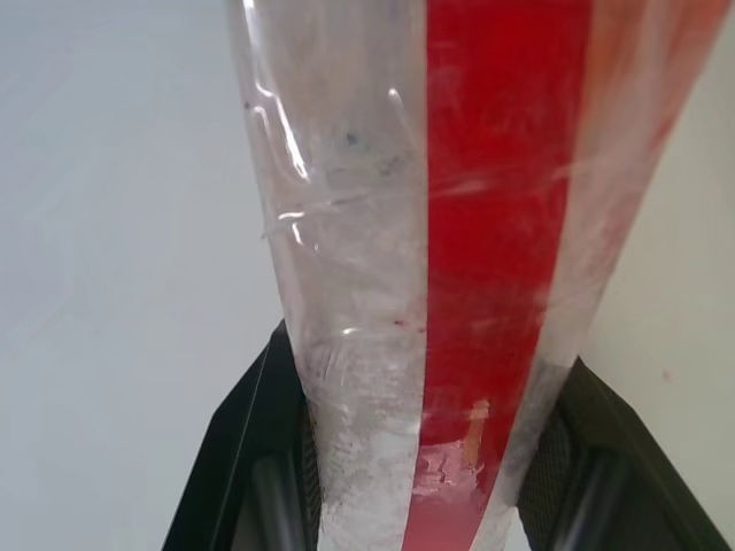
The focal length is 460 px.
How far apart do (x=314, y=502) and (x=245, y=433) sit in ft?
0.061

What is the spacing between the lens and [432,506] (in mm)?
75

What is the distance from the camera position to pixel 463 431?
6.6 cm

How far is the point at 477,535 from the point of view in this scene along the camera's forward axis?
0.079 metres

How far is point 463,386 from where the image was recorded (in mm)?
64

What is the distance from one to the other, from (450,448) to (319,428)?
0.066ft

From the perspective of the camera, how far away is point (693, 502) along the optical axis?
0.202 ft

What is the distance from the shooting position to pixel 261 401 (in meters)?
0.065

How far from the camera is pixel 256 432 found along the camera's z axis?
0.202ft

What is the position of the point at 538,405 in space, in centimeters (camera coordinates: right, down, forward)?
(2.4, 1.9, 6.6)

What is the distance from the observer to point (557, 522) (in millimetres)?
65

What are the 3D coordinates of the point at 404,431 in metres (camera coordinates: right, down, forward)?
(0.005, 0.023, 0.068)

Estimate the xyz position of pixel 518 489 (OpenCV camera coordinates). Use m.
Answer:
(0.024, 0.034, 0.073)

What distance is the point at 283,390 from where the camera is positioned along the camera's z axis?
6.6 centimetres

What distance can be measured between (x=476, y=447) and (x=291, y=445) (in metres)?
0.028

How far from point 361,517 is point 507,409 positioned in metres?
0.032

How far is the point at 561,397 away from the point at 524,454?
0.041 ft

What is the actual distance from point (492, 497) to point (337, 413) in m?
0.030
